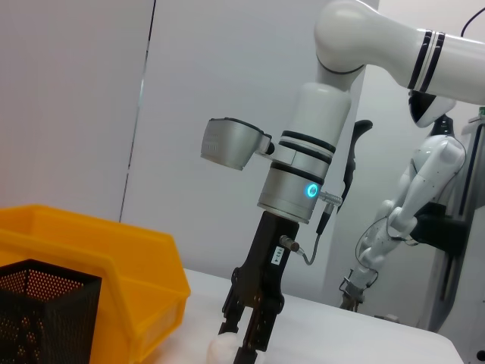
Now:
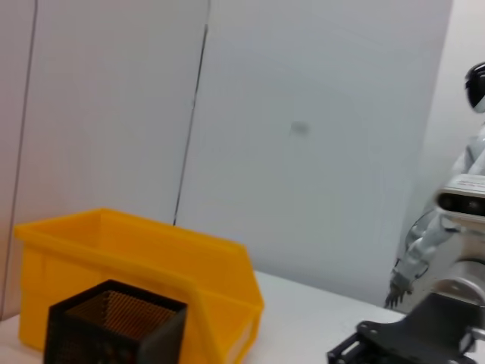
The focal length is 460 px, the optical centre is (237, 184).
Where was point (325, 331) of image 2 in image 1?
hidden
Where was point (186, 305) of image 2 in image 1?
[99, 278]
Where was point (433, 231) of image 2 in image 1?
[381, 240]
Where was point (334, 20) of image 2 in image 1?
[267, 34]
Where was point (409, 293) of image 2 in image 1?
[361, 302]
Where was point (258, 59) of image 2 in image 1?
[198, 69]
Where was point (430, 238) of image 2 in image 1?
[378, 247]
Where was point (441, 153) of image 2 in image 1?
[390, 168]
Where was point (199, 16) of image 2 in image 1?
[141, 28]
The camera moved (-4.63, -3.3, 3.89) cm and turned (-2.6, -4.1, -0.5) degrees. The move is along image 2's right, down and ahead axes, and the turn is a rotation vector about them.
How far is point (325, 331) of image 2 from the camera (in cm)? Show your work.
Same point in image 1: hidden, so can't triangulate
Depth by eye ≈ 62.1 cm
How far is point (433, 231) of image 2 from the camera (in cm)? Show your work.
Same point in image 1: (381, 240)
Lens distortion: small
With the camera's turn undone = (381, 240) rotated by (2.6, 4.1, 0.5) degrees = (417, 221)
Disparity in x = 417 − 433 = -16 px
Pixels from centre = 417 − 237 = 180 px
Depth = (focal length × move right − pixels from centre × move ahead) / disparity = (460 × (-4.63) − 180 × 3.89) / (-16) = (-2129.8 − 700.2) / (-16) = -2830 / (-16) = 176.9 cm
